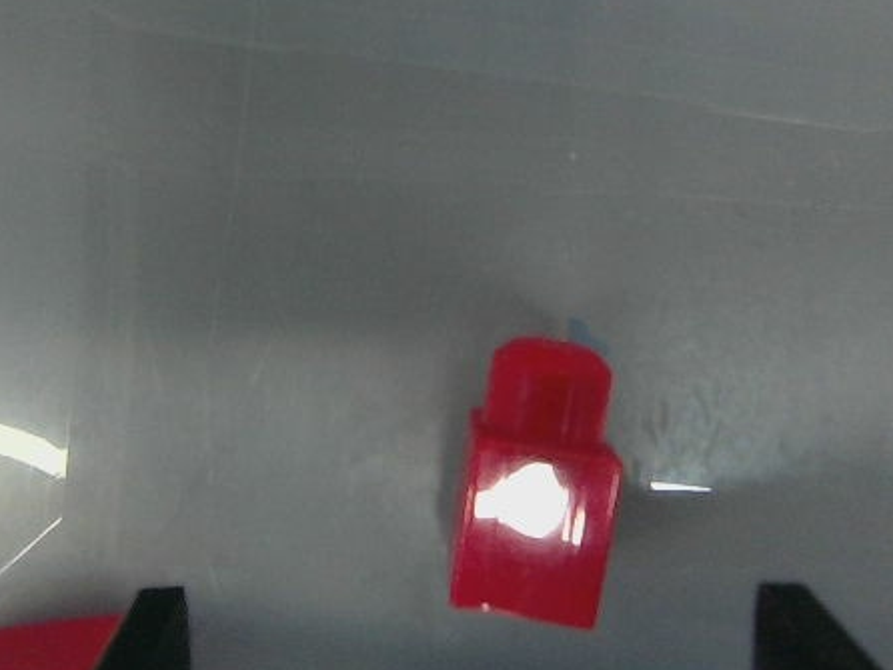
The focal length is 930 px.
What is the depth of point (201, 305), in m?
0.226
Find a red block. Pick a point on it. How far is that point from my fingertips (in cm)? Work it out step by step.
Where the fingertips would meet: pixel (475, 598), depth ≈ 16.0 cm
Red block: pixel (543, 473), depth ≈ 19.4 cm
Forward = object depth − fingertip depth = 19.4 − 16.0 = 3.4 cm
Right of the fingertips ≈ 1.7 cm
Down from the fingertips ≈ -1.4 cm
Distance = √(forward² + right² + down²) = √(3.4² + 1.7² + (-1.4)²) = 4.1 cm
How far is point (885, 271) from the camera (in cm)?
22.0
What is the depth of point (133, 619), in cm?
13.3
